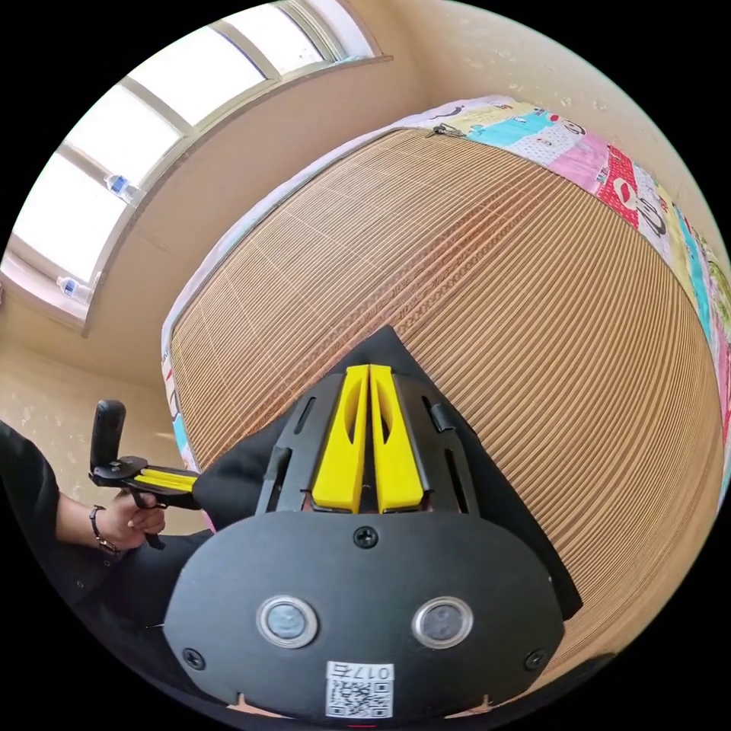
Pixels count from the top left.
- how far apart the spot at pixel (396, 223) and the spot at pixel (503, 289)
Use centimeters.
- The spot at pixel (396, 223) and the spot at pixel (503, 289) sit about 17.7 cm from each other.
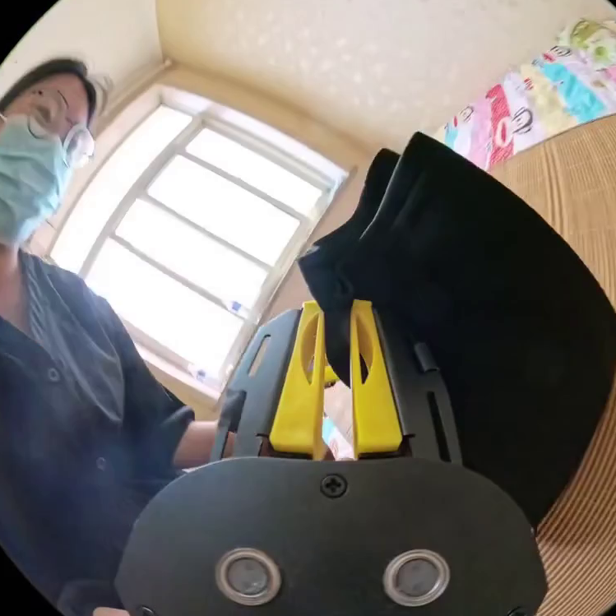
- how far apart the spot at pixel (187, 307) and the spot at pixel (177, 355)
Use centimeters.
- The spot at pixel (187, 307) and the spot at pixel (177, 355) sit about 41.8 cm from each other.
